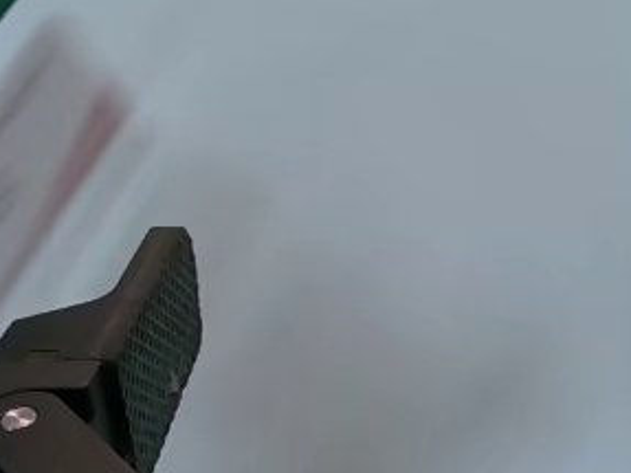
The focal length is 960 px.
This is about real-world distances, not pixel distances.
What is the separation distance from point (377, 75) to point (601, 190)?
11.2 centimetres

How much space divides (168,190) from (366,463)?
0.472ft

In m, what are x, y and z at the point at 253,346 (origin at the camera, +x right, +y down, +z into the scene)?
(-0.025, 0.046, 0.412)

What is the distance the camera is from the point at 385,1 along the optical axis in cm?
43.3

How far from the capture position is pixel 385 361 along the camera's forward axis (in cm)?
41.1

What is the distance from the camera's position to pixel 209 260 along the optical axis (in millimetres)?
416

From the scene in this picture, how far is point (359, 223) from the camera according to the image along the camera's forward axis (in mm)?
416

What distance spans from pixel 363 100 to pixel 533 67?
78mm

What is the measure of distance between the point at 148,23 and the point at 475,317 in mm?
195

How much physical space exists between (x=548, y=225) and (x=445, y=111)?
0.069m

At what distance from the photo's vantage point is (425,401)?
41.1cm

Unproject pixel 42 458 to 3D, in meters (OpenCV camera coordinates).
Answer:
(-0.028, 0.023, 0.103)

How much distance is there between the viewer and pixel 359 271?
413mm

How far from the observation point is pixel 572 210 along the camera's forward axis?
409mm

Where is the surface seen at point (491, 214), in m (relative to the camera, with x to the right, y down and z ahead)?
(0.077, -0.010, 0.411)

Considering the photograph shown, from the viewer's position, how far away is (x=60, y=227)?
417 millimetres

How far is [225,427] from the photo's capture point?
0.412 m

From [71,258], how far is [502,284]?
18.2cm
